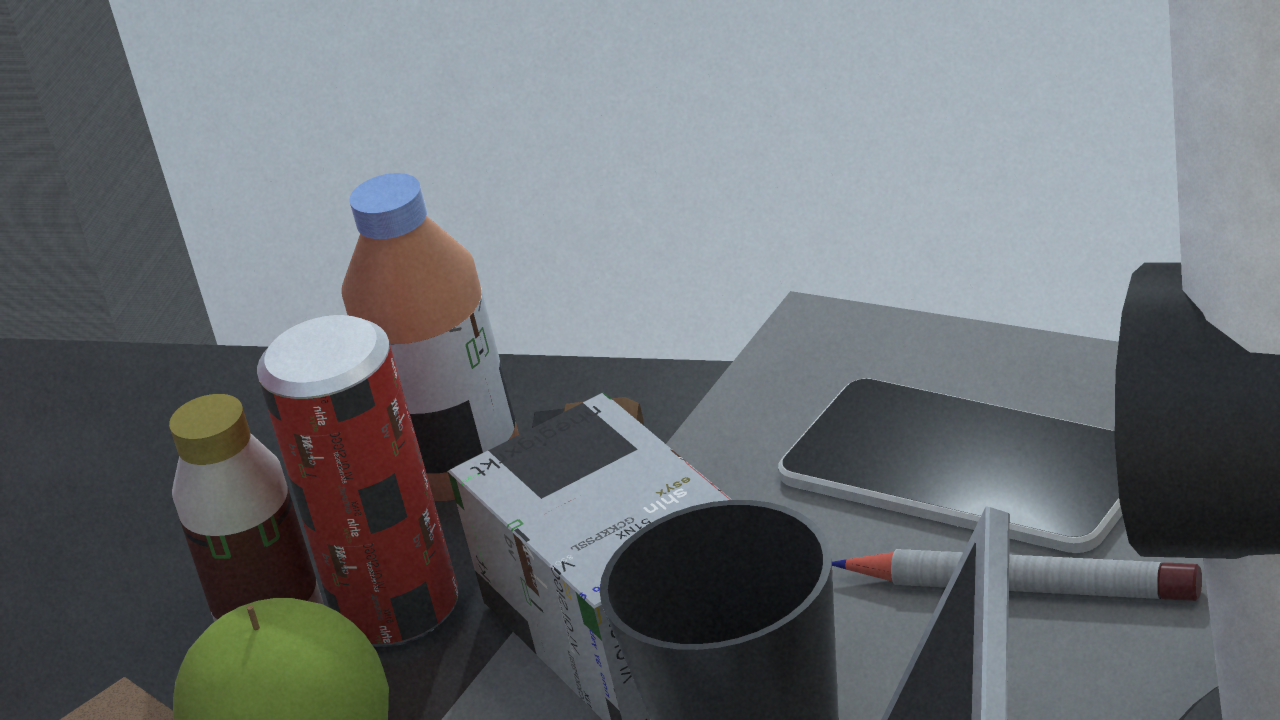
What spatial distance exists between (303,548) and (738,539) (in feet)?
0.736

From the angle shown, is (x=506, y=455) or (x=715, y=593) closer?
(x=715, y=593)

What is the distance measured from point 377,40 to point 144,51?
0.275 meters

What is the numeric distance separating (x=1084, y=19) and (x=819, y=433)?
80.57 inches

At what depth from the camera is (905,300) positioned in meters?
3.059

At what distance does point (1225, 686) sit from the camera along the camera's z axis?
1.141m

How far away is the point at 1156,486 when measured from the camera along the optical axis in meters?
1.061

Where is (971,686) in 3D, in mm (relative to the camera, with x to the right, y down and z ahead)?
(97, 96, 998)

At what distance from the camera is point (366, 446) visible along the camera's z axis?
132.3 cm

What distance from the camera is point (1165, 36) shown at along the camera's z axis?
10.993 feet

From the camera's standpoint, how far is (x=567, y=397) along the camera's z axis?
4.935ft

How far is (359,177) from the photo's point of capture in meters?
3.423

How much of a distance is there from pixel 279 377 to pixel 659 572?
0.177 meters

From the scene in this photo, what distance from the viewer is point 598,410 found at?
1.366 metres

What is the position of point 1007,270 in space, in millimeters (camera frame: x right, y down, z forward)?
(332, -81, 3067)

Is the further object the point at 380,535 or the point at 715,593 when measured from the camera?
the point at 380,535

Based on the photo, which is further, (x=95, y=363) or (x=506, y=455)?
(x=95, y=363)
